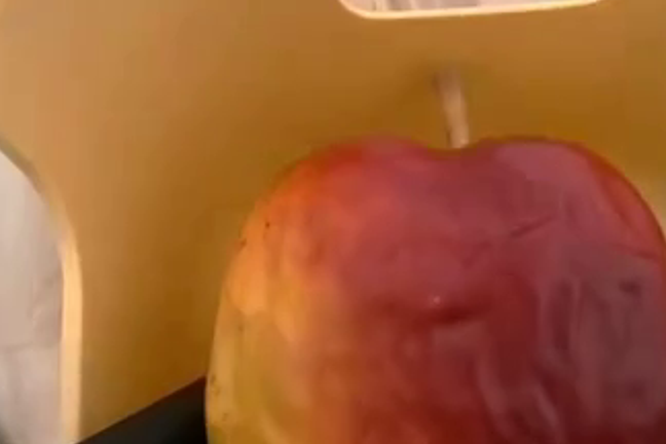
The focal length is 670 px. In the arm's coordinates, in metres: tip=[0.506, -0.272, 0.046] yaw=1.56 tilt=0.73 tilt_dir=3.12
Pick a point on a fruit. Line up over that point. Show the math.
Fruit: at (447, 397)
Spot straight below the gripper: (456, 400)
Error right in the picture ≈ -0.005 m
Error up in the picture ≈ -0.007 m
Picture right, in the arm's axes = (cos(yaw), sin(yaw)) = (cos(1.56), sin(1.56)) = (0.011, 1.000)
Picture up, in the arm's axes = (-sin(yaw), cos(yaw)) = (-1.000, 0.011)
Move = error right · picture right + error up · picture up = -0.005 · (0.011, 1.000) + (-0.007) · (-1.000, 0.011) = (0.007, -0.005) m
New position = tip + move = (0.506, -0.272) + (0.007, -0.005) = (0.513, -0.277) m
Distance to move = √(0.007² + (-0.005)²) = 0.009 m
Already lined up (within 0.02 m)? 0.009 < 0.02, so yes
